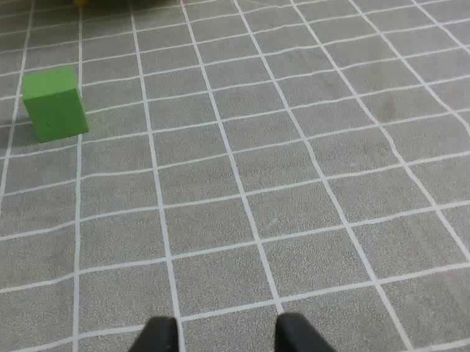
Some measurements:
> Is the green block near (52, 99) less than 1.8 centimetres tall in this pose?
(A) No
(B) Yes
A
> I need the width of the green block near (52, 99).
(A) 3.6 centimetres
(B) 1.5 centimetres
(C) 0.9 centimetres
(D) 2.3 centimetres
A
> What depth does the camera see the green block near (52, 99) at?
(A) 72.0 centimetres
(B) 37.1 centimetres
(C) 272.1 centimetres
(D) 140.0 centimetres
B
